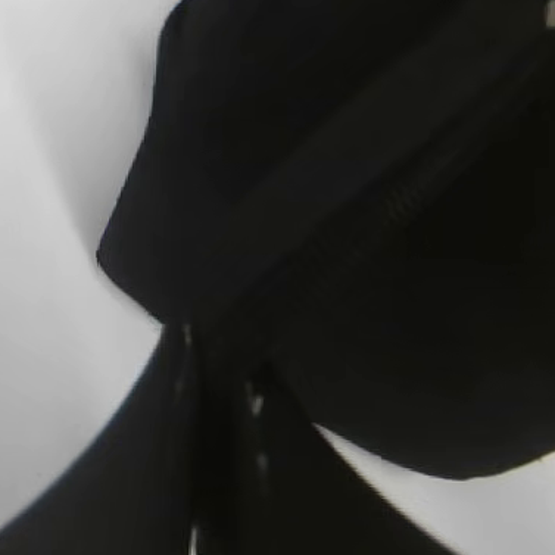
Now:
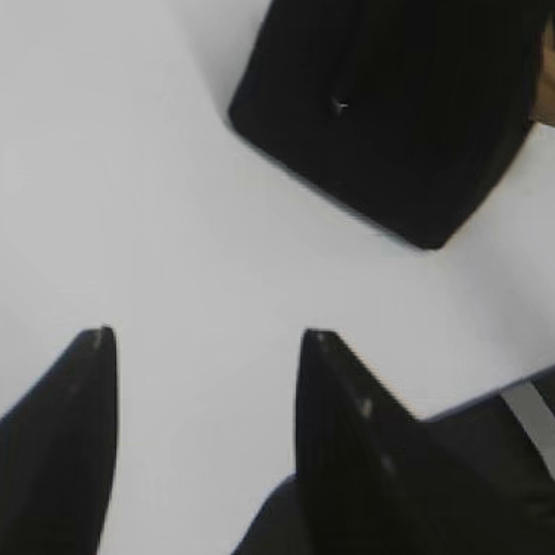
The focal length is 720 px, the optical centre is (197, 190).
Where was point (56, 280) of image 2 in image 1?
out of view
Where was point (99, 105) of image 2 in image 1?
out of view
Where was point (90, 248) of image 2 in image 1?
out of view
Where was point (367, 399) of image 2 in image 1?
on the gripper
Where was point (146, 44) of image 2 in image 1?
out of view
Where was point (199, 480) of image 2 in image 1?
out of view
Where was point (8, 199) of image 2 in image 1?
out of view
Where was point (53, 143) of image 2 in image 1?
out of view
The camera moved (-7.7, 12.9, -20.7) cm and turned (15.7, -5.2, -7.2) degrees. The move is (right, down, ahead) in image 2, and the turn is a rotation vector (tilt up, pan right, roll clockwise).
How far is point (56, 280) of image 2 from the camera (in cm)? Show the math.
Same point in image 1: out of view, so can't triangulate
Depth by eye ≈ 36.7 cm
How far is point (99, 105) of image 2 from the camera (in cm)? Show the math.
Same point in image 1: out of view, so can't triangulate
Depth by eye ≈ 43.7 cm
